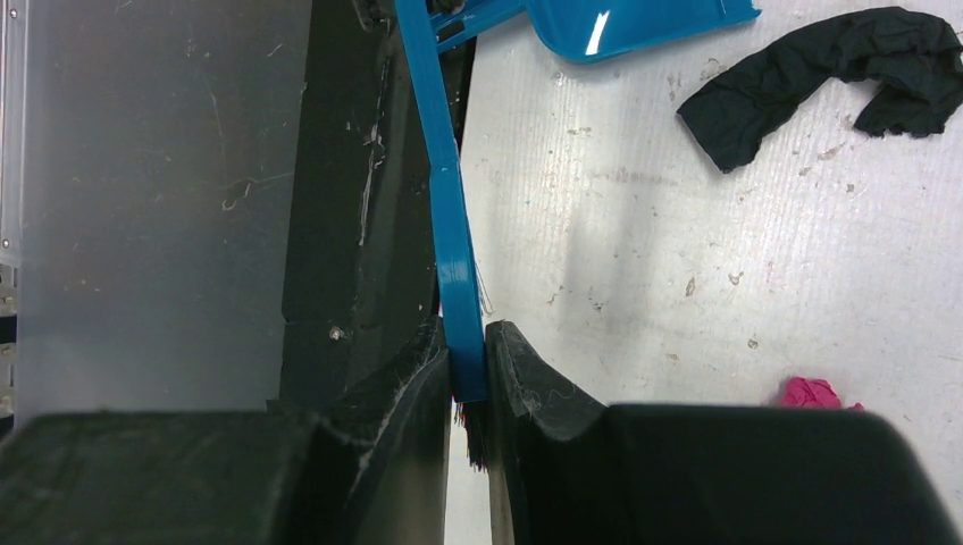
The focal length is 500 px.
[request] How far ahead of the fingertips, along the gripper's axis, is the blue dustpan at (x=589, y=28)?
[reply] Around 21.9 cm forward.
[request] Before grasping the blue dustpan at (x=589, y=28), does the gripper need to go left? (Y/N)
[reply] N.
